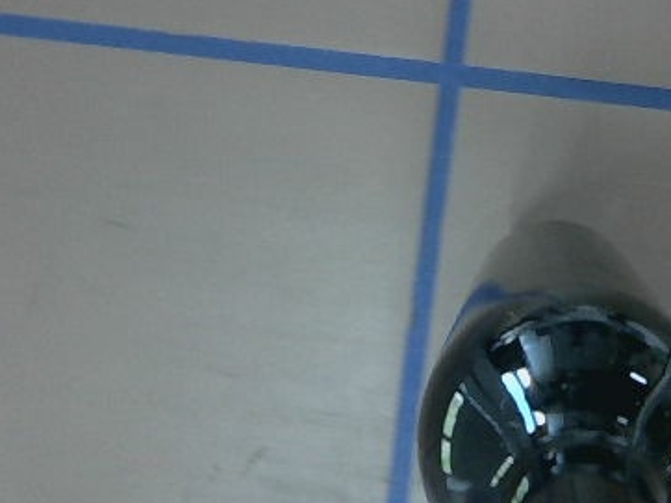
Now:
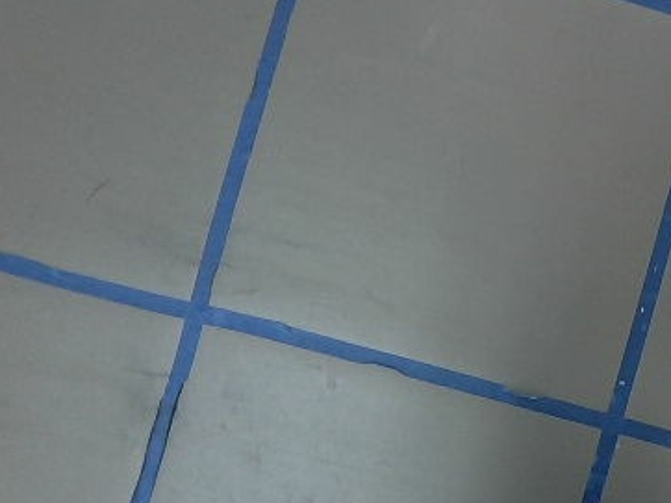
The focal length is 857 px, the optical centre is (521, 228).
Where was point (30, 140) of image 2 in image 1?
[167, 415]
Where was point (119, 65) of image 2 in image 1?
[252, 313]
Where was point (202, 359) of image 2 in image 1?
out of view
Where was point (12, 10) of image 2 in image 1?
[116, 268]
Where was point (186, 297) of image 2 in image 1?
out of view
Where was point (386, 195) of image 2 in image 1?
hidden
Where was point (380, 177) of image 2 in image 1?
hidden
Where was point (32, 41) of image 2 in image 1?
[147, 301]
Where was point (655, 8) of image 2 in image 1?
out of view
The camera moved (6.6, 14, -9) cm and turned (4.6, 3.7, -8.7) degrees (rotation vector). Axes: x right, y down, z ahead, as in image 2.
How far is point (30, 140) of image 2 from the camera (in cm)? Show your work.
Match in image 1: (167, 415)
Lens distortion: small
With the camera's turn undone = (167, 415) rotated by (-4.6, -3.7, 8.7) degrees = (62, 432)
Parallax in y = 432 - 140 = 292 px
Pixels from centre = 432 - 228 = 204 px
Depth = (focal length * move down - pixels from centre * move ahead) / parallax = (857 * 14 - 204 * (-9)) / 292 = (11998 - (-1836)) / 292 = 13834 / 292 = 47.4 cm
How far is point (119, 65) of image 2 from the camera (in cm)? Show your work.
Match in image 1: (252, 313)
Lens distortion: small
With the camera's turn undone = (252, 313) rotated by (-4.6, -3.7, 8.7) degrees = (172, 338)
Parallax in y = 338 - 65 = 273 px
Pixels from centre = 338 - 228 = 110 px
Depth = (focal length * move down - pixels from centre * move ahead) / parallax = (857 * 14 - 110 * (-9)) / 273 = (11998 - (-990)) / 273 = 12988 / 273 = 47.6 cm
